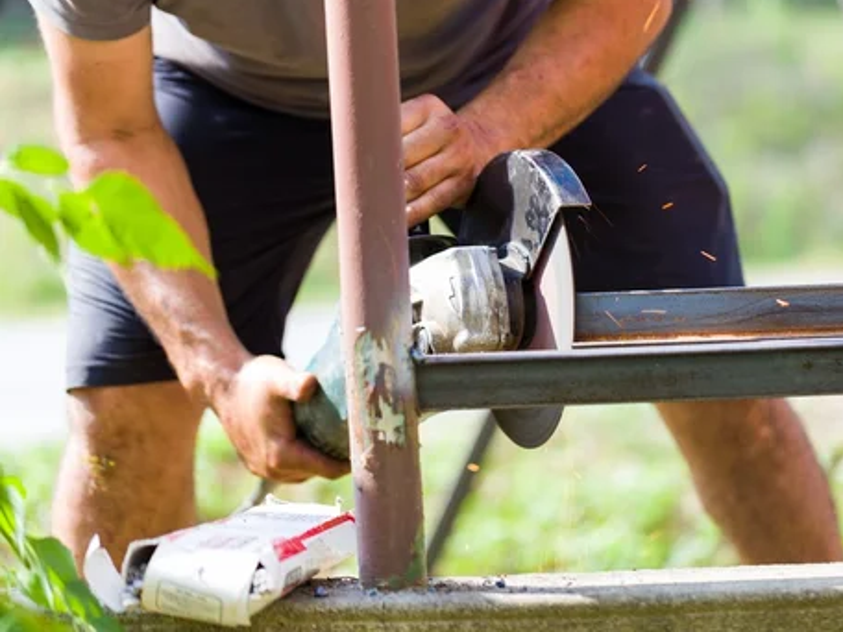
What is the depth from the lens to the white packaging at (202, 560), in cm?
602.1
